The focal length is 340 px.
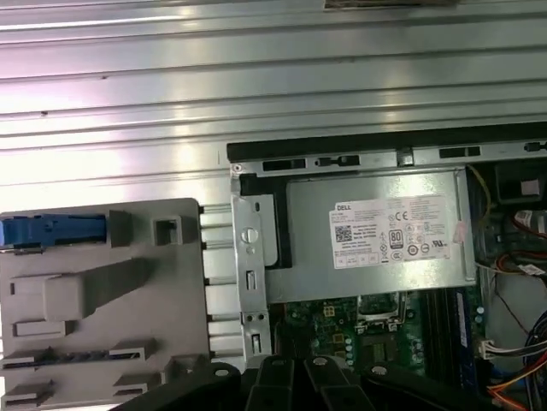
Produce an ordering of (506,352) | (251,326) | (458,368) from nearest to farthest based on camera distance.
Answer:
(251,326)
(506,352)
(458,368)

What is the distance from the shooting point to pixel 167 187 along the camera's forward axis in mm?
376

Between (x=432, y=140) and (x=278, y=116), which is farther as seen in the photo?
(x=278, y=116)

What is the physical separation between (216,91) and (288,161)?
21.2 cm

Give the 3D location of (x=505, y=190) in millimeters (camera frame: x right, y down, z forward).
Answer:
(159, -13, 228)

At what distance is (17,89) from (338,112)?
1.195 feet

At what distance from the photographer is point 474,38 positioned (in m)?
0.392

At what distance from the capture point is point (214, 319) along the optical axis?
37.2 centimetres

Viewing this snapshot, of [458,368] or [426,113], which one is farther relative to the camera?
[426,113]

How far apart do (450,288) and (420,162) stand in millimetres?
202

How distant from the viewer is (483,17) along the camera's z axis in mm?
393

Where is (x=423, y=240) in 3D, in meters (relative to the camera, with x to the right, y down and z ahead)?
(0.099, 0.020, 0.220)

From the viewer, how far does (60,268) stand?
0.360 metres

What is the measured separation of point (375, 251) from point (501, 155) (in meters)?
0.101

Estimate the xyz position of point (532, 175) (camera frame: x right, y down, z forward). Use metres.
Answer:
(0.176, -0.022, 0.226)

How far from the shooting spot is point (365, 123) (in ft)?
1.264

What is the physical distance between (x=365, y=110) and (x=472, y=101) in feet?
0.414

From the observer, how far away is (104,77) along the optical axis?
38.1 centimetres

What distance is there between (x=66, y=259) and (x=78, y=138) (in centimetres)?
13.5

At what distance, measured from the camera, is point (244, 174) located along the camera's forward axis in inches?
8.27

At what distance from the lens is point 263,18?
1.268 ft

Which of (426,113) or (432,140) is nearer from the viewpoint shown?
(432,140)

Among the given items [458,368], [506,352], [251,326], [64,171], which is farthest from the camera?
[64,171]
